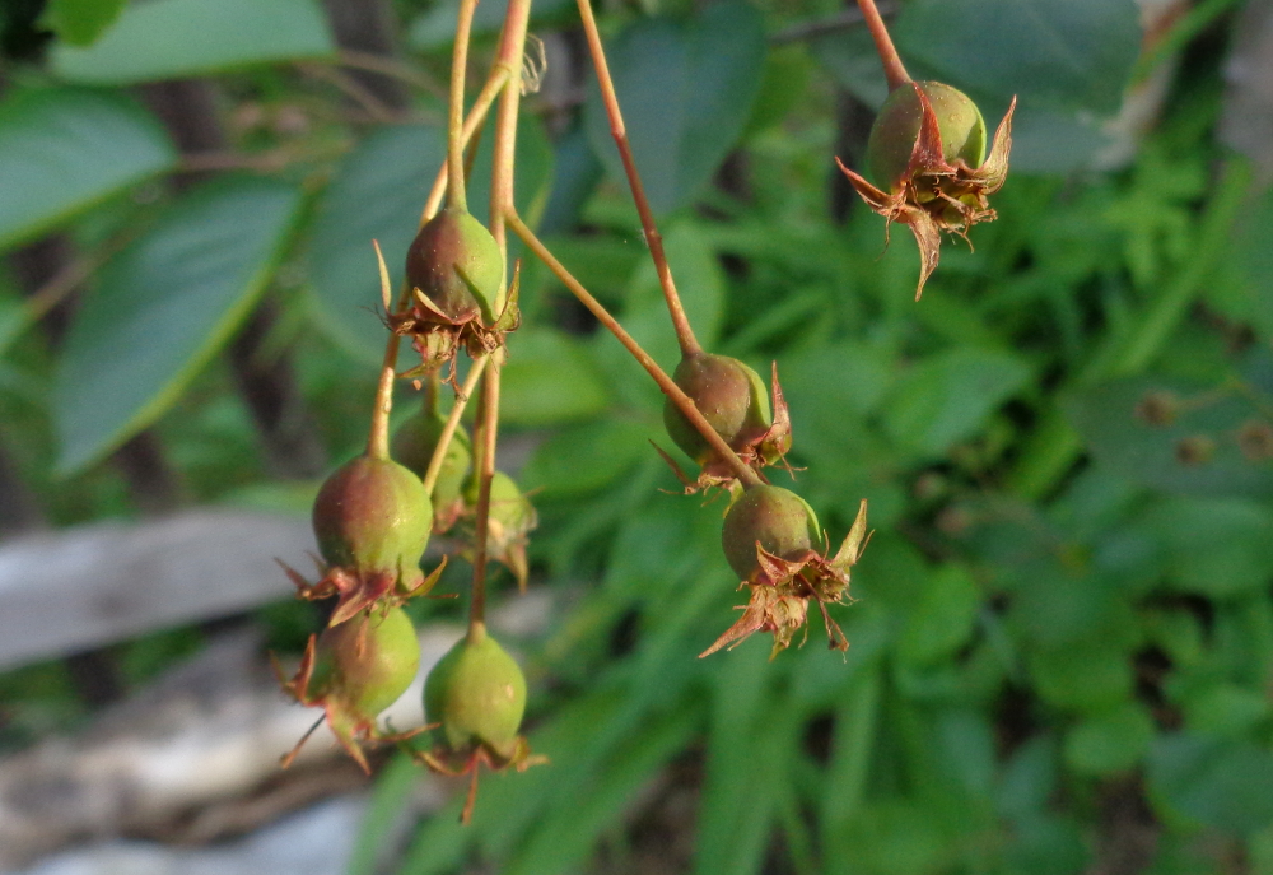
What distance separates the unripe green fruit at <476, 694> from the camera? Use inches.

3.9 in.

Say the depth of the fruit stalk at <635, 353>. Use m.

About 0.092 m.

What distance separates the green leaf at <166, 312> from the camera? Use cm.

Its depth is about 15.9 cm.

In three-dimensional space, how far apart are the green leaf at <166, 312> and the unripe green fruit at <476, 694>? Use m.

Roughly 0.081 m.

